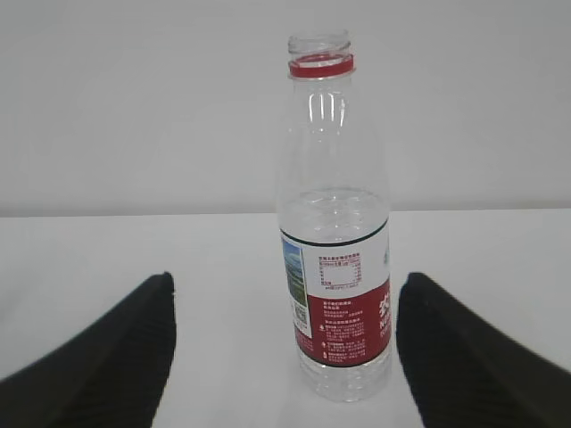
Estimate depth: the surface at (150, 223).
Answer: 19.9 in
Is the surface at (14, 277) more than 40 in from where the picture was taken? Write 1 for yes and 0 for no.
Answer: 0
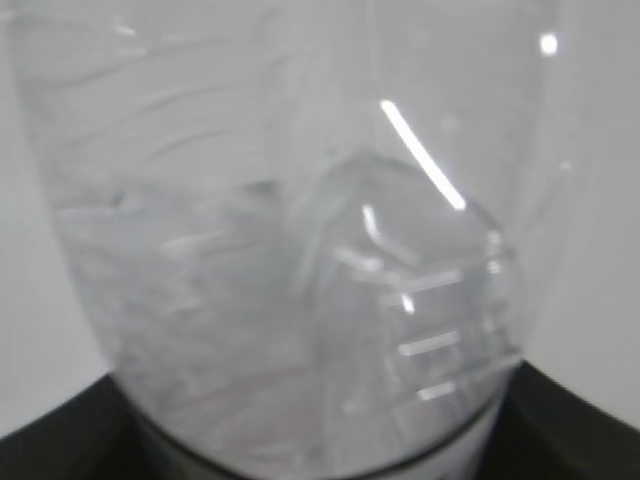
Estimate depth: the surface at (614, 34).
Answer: 13.8 in
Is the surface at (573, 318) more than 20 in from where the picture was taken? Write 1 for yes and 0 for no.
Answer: 0
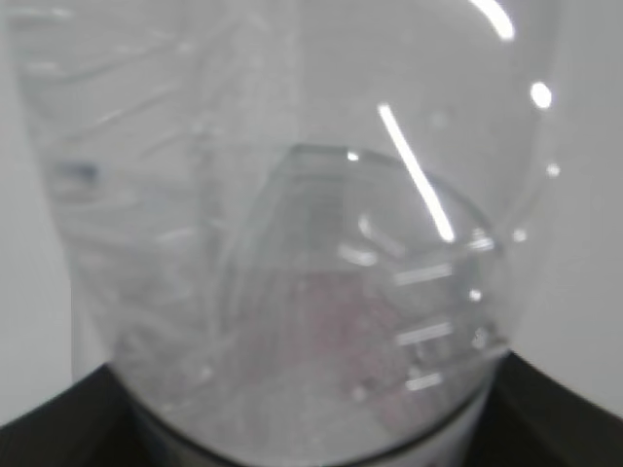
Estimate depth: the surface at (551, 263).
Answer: 12.3 in
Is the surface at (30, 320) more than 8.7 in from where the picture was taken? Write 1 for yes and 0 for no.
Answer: 1
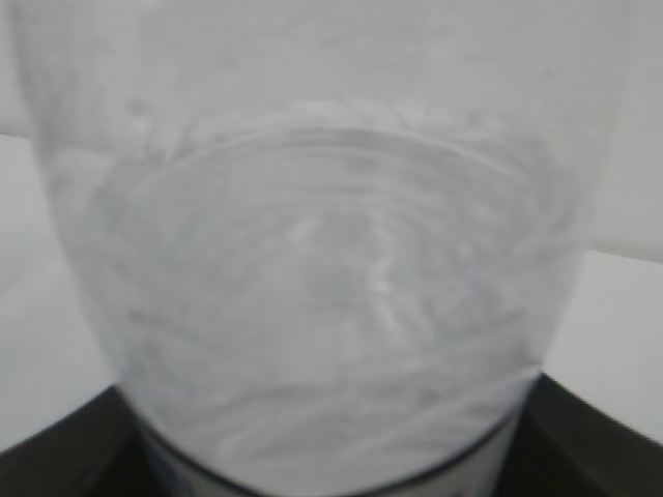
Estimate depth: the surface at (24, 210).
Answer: 18.3 in
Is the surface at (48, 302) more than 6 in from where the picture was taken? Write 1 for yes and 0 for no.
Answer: 1
